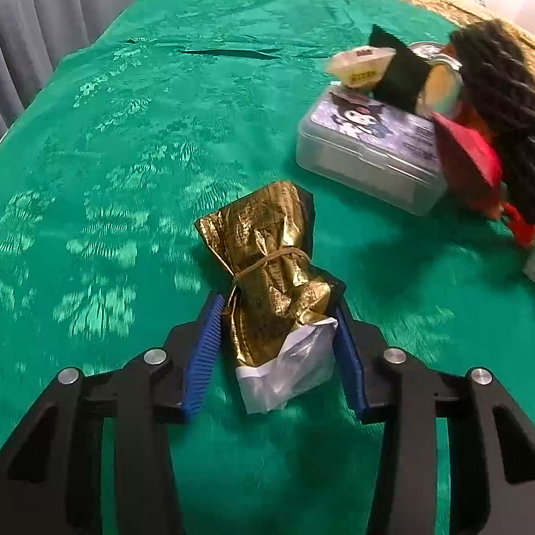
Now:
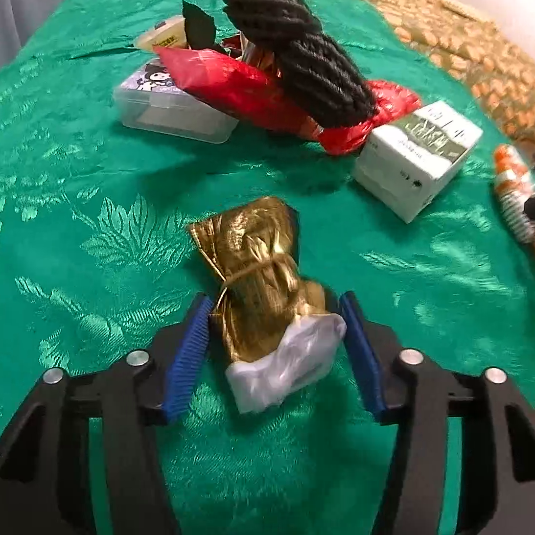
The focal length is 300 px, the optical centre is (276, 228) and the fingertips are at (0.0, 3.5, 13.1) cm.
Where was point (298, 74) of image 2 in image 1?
[531, 175]
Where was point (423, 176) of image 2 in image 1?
out of view
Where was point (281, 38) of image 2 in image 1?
[522, 131]
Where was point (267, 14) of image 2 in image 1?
[515, 99]
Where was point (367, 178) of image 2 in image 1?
out of view
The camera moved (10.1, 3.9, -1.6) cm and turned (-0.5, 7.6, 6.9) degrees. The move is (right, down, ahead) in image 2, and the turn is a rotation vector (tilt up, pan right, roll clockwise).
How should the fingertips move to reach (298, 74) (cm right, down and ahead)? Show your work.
Match in image 1: (531, 175)
Lens distortion: too large to triangulate
Depth by eye ≈ 14.1 cm
Right of the camera ≈ 1.1 cm
Down from the camera ≈ -8.0 cm
From the fingertips = (right, down, depth) − fingertips = (1.1, -8.0, 14.1) − (0.0, 3.5, 13.1) = (1.1, -11.5, 1.0) cm
Would the fingertips close on that exact spot? no
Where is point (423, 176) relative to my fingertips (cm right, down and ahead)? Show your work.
Match in image 1: out of view, so can't triangulate
Depth by eye ≈ 14.7 cm
Right of the camera ≈ 8.0 cm
Down from the camera ≈ -2.8 cm
From the fingertips = (right, down, depth) − fingertips = (8.0, -2.8, 14.7) − (0.0, 3.5, 13.1) = (8.0, -6.3, 1.6) cm
Would the fingertips close on that exact spot? no
